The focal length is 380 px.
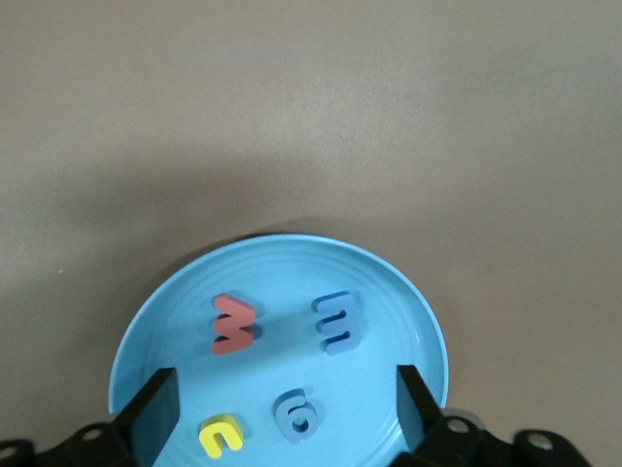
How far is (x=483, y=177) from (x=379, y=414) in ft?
0.556

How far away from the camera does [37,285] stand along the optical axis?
0.211 m

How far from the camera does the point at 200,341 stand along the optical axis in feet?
0.739

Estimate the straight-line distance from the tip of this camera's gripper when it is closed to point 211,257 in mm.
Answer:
72

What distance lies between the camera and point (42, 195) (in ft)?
0.666

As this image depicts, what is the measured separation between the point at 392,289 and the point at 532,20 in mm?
183

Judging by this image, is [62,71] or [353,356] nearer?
[62,71]

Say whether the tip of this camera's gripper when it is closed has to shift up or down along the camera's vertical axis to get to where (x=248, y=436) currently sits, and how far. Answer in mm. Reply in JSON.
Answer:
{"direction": "down", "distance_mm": 70}

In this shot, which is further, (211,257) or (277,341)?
(277,341)

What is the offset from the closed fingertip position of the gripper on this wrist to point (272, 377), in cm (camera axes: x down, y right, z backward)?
(3.0, -1.5, -7.3)

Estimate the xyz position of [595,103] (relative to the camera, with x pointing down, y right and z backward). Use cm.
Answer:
(-8.5, 18.2, -24.0)

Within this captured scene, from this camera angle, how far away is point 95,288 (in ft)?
0.708

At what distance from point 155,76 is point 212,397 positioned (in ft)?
0.625

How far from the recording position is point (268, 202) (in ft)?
0.726

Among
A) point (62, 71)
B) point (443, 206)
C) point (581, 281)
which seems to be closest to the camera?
point (62, 71)

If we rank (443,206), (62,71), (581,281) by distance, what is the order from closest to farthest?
(62,71), (443,206), (581,281)

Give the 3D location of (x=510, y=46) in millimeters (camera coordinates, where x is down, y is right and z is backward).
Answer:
(-114, 120, -226)

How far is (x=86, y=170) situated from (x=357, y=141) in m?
0.153

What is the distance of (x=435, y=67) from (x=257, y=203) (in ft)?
0.437

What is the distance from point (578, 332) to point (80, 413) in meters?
0.339

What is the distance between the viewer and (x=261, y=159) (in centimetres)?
21.6

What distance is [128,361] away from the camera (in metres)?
0.205

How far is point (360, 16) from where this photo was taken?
0.210 metres

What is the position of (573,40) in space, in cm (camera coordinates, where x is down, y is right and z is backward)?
(-12.0, 16.1, -23.1)

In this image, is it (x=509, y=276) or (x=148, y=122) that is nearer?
(x=148, y=122)

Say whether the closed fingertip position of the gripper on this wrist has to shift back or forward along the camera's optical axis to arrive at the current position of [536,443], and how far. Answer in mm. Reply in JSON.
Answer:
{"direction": "back", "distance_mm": 70}

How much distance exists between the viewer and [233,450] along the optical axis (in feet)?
0.789
